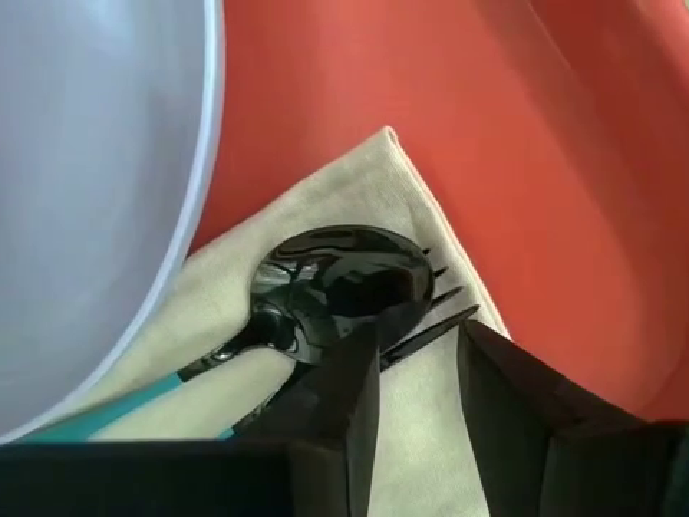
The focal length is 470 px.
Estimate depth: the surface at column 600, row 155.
13 cm.
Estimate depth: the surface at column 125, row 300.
16 cm.
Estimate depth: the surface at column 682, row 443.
3 cm.
